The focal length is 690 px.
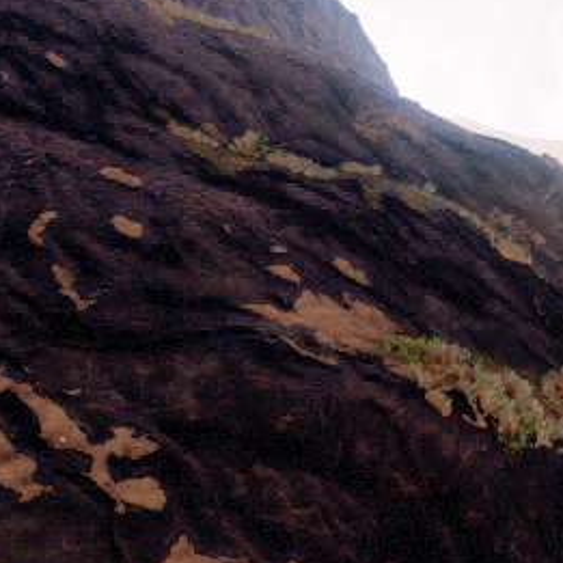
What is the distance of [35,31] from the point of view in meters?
12.1

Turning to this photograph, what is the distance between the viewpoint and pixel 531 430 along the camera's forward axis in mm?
6176

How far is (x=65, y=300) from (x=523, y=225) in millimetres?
8362

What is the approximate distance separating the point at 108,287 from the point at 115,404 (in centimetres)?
164

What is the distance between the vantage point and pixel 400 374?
628cm

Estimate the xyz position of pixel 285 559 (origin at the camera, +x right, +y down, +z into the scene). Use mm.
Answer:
(82, 1842, 4888)

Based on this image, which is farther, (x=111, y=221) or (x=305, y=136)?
(x=305, y=136)

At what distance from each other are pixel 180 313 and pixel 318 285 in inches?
72.1

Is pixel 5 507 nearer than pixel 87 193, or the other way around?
pixel 5 507

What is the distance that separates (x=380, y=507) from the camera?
208 inches

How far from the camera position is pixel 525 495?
228 inches

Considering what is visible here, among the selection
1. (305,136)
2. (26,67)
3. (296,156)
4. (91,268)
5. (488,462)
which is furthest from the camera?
(305,136)

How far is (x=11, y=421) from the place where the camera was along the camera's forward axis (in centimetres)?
542

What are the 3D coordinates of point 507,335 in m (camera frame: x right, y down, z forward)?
(3.08, 0.74, 9.02)

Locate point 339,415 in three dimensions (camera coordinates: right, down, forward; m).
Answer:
(0.51, 1.06, 5.69)

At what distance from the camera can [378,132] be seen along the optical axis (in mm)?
14253

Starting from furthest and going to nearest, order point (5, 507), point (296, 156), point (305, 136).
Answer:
point (305, 136) → point (296, 156) → point (5, 507)

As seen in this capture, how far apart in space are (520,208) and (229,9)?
17214mm

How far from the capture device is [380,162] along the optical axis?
43.8 feet

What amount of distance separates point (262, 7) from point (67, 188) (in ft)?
85.4

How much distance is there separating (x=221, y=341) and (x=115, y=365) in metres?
0.86

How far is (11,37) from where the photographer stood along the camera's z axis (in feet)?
38.3

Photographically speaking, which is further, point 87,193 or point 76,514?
point 87,193
